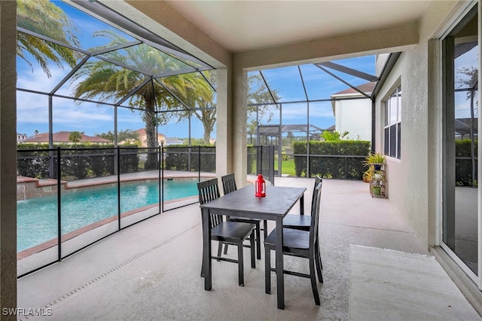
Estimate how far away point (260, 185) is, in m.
2.861
